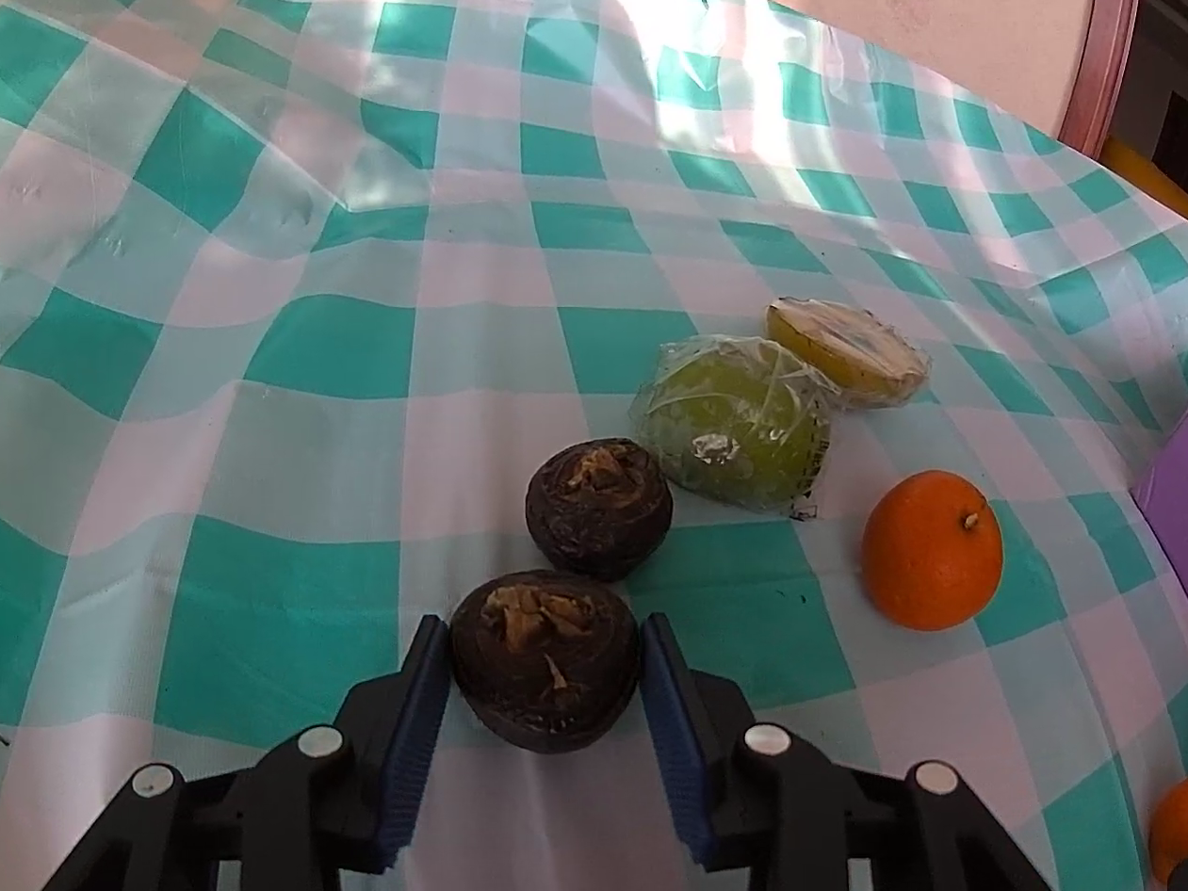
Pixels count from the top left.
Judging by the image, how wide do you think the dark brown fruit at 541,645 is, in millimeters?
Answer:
36 mm wide.
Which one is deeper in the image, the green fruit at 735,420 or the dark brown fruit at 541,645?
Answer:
The green fruit is farther.
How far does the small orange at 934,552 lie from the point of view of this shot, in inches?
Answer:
I'd estimate 4.8 in.
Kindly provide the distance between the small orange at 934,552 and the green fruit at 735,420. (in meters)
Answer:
Approximately 0.064 m.
